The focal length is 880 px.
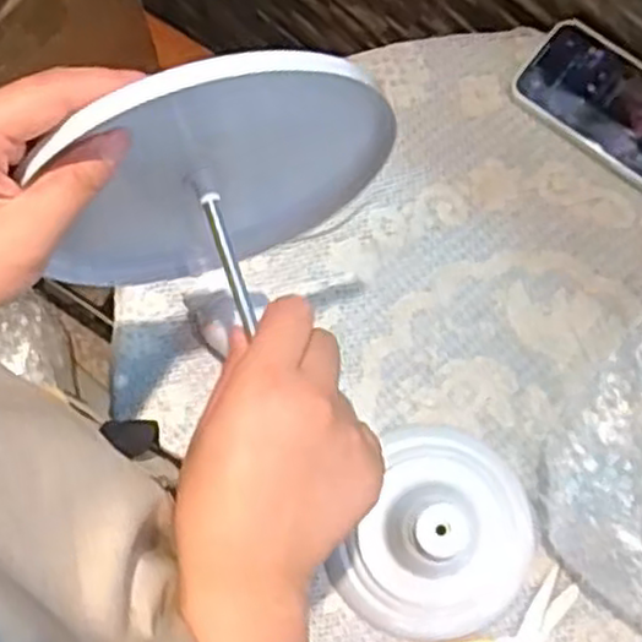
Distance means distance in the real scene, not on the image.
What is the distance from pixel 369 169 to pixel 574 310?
0.856 feet

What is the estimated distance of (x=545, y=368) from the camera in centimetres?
66.6

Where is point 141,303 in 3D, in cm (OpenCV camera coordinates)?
(-13.6, -1.3, 67.0)

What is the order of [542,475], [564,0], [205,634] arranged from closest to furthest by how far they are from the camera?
[205,634]
[542,475]
[564,0]

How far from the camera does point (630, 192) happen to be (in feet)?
2.264

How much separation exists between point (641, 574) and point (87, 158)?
433 mm

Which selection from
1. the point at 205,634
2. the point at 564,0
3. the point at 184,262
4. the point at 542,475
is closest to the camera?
the point at 205,634

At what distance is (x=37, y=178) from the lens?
0.371m

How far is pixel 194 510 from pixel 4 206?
146 mm

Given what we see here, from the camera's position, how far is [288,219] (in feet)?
1.703

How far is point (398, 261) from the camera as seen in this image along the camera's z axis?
2.240 ft

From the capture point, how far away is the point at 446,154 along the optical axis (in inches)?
27.66

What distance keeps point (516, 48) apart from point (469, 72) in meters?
0.043

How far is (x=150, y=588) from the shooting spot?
0.345 m

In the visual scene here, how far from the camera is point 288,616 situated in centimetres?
34.8

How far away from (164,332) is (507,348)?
259 millimetres

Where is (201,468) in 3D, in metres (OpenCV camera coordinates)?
(-0.049, 0.060, 0.357)

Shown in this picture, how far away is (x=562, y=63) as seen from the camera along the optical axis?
0.714 meters

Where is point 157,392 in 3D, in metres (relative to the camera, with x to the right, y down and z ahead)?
(-0.122, 0.053, 0.653)

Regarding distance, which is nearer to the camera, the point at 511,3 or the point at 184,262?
the point at 184,262

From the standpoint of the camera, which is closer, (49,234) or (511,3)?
(49,234)

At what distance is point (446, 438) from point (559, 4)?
380 millimetres
